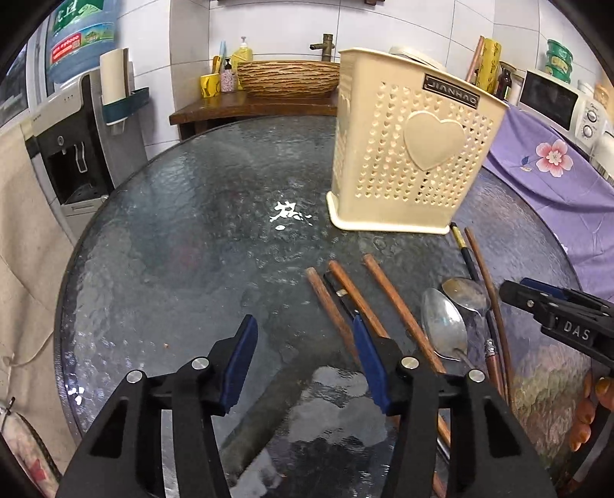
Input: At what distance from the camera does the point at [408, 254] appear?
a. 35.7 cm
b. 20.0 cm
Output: b
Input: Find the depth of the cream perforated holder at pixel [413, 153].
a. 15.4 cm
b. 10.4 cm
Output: a
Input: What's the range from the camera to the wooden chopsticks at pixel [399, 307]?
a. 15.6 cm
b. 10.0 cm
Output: a
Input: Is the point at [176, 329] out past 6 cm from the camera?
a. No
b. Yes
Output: b
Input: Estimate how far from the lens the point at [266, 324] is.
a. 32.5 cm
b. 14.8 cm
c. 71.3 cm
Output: b
